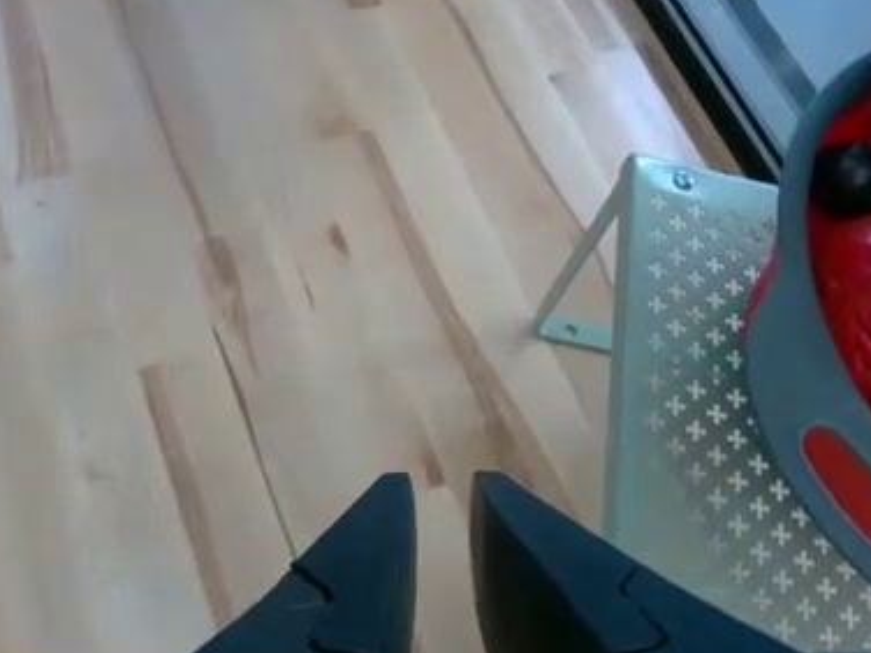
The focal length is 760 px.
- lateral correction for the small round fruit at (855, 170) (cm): right: 13.0
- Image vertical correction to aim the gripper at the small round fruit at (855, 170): up
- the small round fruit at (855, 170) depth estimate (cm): 22.5
